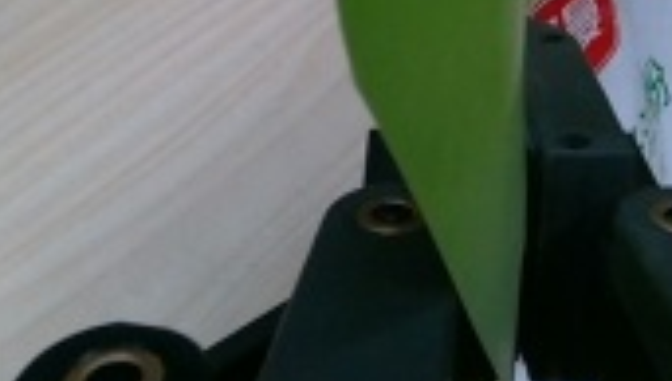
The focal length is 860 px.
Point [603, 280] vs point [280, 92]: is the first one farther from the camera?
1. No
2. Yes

1. No

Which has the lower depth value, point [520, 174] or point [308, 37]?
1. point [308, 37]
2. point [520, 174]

2. point [520, 174]

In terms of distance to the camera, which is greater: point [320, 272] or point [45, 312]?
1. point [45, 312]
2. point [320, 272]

1. point [45, 312]

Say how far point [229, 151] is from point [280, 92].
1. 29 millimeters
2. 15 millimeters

1. 29 millimeters

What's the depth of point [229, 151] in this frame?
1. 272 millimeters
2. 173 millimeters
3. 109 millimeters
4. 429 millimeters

1. 272 millimeters

